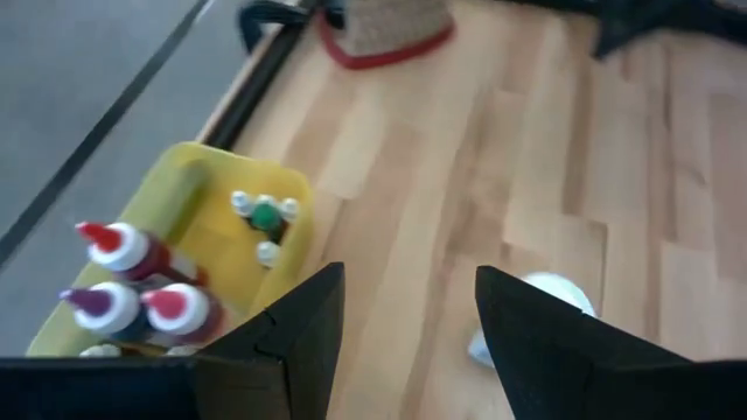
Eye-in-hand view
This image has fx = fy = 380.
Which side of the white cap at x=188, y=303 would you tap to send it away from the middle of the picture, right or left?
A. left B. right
B
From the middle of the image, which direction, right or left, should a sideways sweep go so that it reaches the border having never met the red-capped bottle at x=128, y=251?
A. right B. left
A
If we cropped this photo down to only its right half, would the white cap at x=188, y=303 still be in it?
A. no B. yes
A
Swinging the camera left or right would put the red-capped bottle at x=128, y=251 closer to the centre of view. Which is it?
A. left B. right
A
